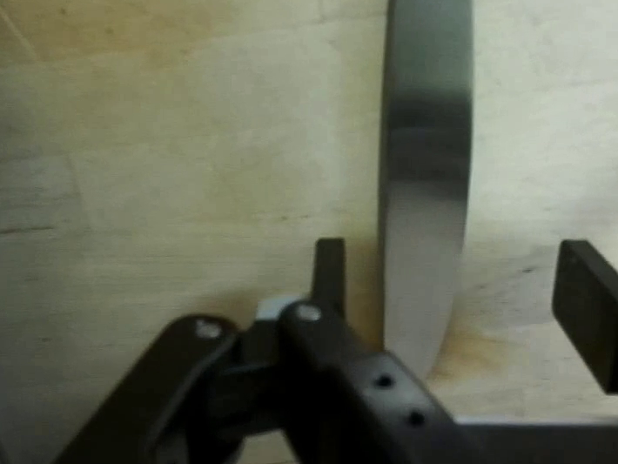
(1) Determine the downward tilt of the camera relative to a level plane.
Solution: 64 degrees
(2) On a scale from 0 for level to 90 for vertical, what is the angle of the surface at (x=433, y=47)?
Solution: 19 degrees
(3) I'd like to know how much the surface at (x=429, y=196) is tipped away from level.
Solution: 13 degrees
